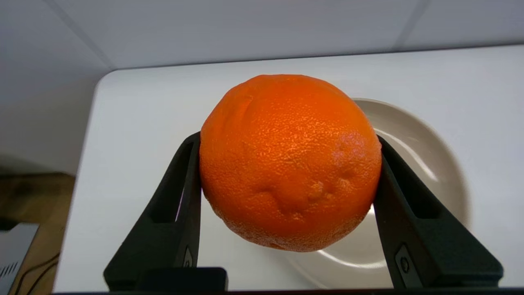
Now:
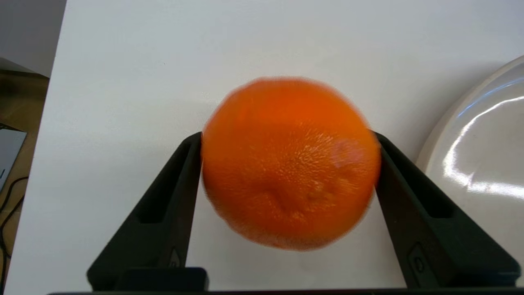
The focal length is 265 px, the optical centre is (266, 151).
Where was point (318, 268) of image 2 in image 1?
[236, 239]
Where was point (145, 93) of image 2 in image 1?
[137, 159]
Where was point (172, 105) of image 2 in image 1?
[152, 163]
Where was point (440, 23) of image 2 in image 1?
hidden
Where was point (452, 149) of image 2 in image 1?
hidden
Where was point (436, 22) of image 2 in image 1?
hidden
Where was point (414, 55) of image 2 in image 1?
hidden
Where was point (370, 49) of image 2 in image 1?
hidden
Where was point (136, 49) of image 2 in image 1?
[132, 138]
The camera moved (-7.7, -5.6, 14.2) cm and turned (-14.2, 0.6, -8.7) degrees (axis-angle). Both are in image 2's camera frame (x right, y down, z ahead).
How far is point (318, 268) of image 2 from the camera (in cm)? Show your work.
Match in image 1: (236, 239)
Lens distortion: small
Corrected for the turn = (236, 239) rotated by (14.2, -0.6, 8.7) degrees = (227, 165)
Shift in y = 165 − 268 = -103 px
Pixels from centre = 165 − 151 = 14 px
Depth = (focal length × move down − pixels from centre × move ahead) ÷ shift = (265 × (-5.6) − 14 × 14.2) ÷ (-103) = (-1484 − 198.8) ÷ (-103) = -1682.8 ÷ (-103) = 16.3 cm
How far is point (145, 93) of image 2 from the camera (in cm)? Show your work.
Match in image 1: (137, 159)
Lens distortion: small
Corrected for the turn = (137, 159) rotated by (14.2, -0.6, 8.7) degrees = (135, 72)
Shift in y = 72 − 93 = -21 px
Pixels from centre = 72 − 151 = -79 px
Depth = (focal length × move down − pixels from centre × move ahead) ÷ shift = (265 × (-5.6) − (-79) × 14.2) ÷ (-21) = (-1484 − (-1121.8)) ÷ (-21) = -362.2 ÷ (-21) = 17.2 cm
